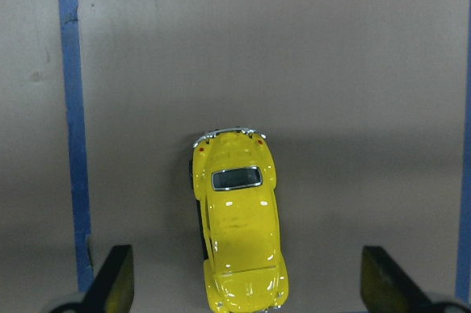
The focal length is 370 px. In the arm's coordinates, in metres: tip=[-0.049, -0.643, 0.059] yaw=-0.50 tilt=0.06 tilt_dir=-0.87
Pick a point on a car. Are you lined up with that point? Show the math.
Car: pixel (233, 176)
Spot straight below the gripper: (235, 224)
Offset right in the image ≈ -0.001 m
Offset up in the image ≈ 0.025 m
Image right, in the arm's axes = (cos(yaw), sin(yaw)) = (cos(-0.50), sin(-0.50)) = (0.878, -0.479)
Image up, in the arm's axes = (-sin(yaw), cos(yaw)) = (0.479, 0.878)
Move = offset right × image right + offset up × image up = -0.001 × (0.878, -0.479) + 0.025 × (0.479, 0.878) = (0.011, 0.022) m
Goal = tip + move = (-0.049, -0.643) + (0.011, 0.022) = (-0.038, -0.621) m
Length of the move = √(0.011² + 0.022²) = 0.025 m
Lined up (within 0.02 m)? 0.025 ≥ 0.02, so no
